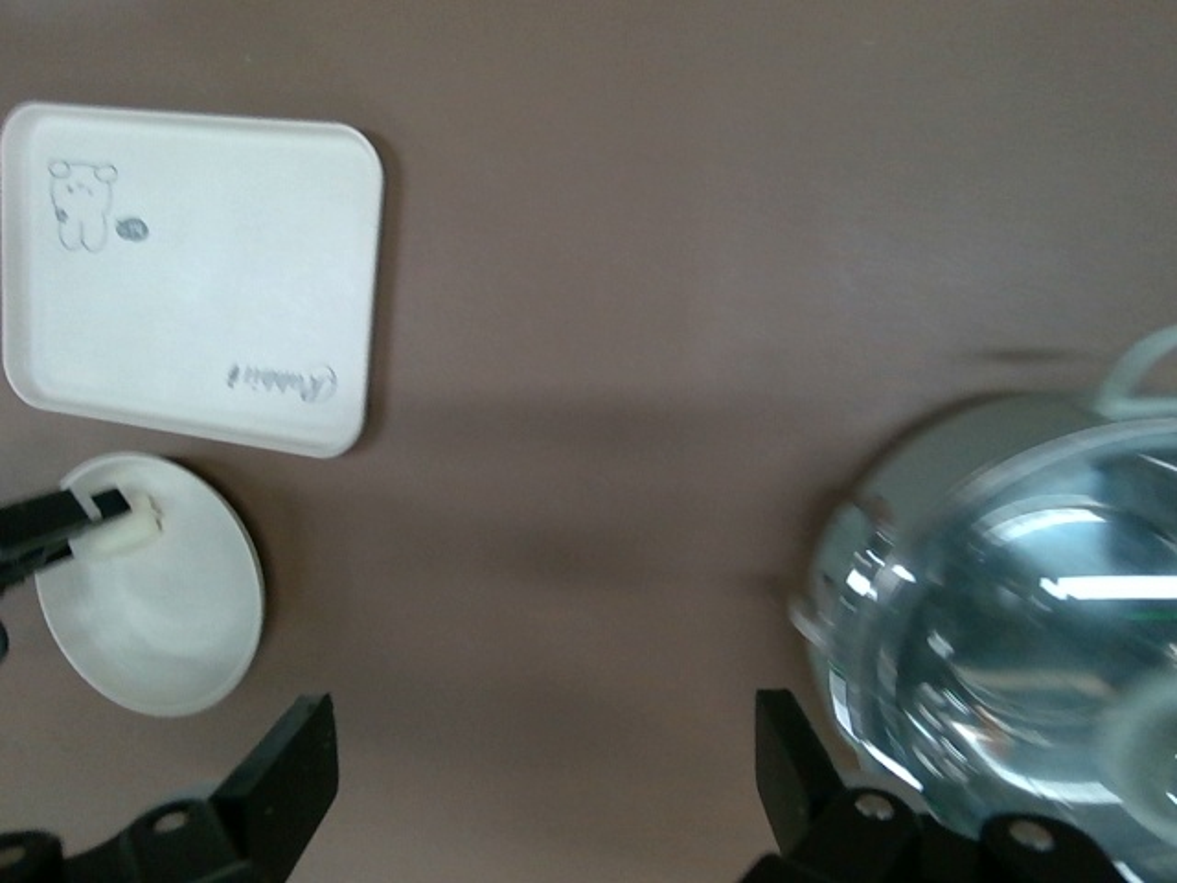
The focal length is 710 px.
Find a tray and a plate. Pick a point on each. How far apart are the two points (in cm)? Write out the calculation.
Tray: pixel (190, 267), depth ~ 50.7 cm
Plate: pixel (157, 624), depth ~ 55.7 cm
Gap across the image ~ 27.5 cm
Depth gap = 55.7 - 50.7 = 5.0 cm
Total distance = sqrt(gap across the image**2 + depth gap**2) = sqrt(27.5**2 + 5.0**2) = 28.0 cm
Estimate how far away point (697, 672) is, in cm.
46.4
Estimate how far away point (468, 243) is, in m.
0.46
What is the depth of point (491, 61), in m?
0.44
